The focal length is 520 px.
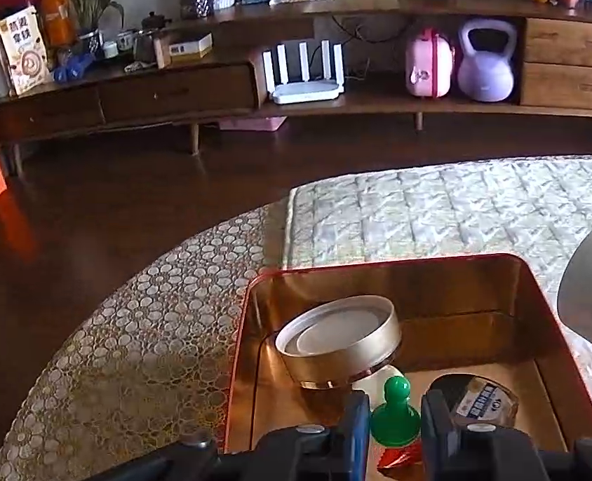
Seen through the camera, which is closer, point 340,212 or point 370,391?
point 370,391

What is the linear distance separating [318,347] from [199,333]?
132mm

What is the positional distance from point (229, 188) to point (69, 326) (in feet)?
2.110

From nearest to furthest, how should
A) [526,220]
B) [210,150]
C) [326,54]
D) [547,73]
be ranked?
1. [526,220]
2. [547,73]
3. [326,54]
4. [210,150]

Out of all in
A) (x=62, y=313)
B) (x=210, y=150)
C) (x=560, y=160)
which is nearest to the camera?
(x=560, y=160)

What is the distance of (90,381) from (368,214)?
0.275 metres

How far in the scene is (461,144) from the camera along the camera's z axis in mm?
1636

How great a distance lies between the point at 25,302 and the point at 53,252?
0.712ft

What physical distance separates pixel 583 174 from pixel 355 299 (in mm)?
337

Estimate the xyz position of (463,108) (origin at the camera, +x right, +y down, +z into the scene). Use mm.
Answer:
(506, -416, 1531)

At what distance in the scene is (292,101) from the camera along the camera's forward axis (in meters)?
1.681

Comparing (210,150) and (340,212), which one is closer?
(340,212)

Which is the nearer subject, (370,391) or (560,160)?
(370,391)

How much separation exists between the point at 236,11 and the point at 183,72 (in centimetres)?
26.9

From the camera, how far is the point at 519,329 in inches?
12.66

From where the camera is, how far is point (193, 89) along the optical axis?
1.647m

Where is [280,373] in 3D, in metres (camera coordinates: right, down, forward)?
(-0.012, 0.087, 0.340)

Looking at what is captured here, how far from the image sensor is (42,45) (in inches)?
71.52

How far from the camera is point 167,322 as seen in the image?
16.12 inches

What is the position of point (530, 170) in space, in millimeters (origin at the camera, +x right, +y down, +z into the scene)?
(247, -79, 518)

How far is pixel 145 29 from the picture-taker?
1.728 m

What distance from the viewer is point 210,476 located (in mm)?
87

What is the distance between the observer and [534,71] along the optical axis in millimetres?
1413
